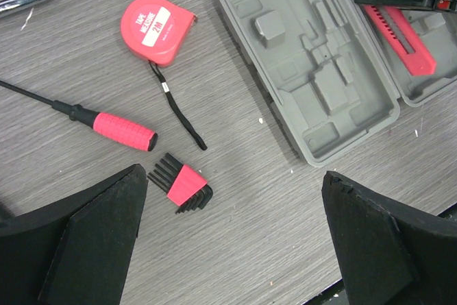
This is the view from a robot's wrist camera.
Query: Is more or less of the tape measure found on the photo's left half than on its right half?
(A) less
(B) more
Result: (B)
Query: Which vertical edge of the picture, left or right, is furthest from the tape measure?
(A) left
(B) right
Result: (B)
